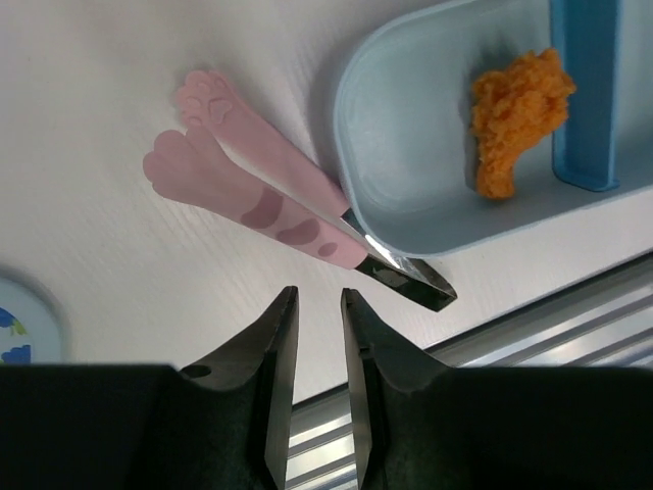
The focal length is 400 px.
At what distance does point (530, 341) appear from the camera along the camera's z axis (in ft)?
0.88

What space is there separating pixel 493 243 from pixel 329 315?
107 millimetres

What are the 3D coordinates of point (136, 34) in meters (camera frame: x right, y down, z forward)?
(-0.083, -0.093, 0.170)

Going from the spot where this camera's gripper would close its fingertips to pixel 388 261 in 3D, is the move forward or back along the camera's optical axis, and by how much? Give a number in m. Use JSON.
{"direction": "forward", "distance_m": 0.058}

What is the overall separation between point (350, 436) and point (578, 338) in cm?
17.4

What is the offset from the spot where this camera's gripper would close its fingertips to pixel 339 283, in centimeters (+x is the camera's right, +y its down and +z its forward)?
(0.8, 0.1, 8.2)

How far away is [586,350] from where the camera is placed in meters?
0.28

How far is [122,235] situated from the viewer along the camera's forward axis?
20.3 cm

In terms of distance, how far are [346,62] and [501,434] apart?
7.31 inches

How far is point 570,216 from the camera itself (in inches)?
9.26

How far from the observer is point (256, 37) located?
17.7cm

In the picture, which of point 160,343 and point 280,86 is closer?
point 280,86

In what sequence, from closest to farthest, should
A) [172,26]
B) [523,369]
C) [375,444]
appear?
[523,369]
[375,444]
[172,26]

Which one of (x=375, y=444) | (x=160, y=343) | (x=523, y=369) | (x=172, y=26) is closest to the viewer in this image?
(x=523, y=369)

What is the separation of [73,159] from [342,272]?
0.479 ft

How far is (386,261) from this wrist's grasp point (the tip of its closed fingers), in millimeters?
68

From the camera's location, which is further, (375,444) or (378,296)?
(378,296)

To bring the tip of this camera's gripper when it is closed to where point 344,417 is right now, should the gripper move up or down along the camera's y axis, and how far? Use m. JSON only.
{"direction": "down", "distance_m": 0.094}

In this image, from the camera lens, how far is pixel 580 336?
274 mm

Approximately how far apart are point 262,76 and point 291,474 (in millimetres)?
265

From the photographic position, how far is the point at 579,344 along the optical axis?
0.28 metres

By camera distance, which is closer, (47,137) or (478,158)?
(47,137)

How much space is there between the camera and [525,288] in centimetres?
25.1

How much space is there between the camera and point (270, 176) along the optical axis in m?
0.20

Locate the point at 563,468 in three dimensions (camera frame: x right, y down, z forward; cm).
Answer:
(1.8, 1.7, 3.0)

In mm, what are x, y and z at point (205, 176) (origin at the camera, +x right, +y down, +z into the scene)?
(-55, -33, 178)

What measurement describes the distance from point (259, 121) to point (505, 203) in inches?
5.22
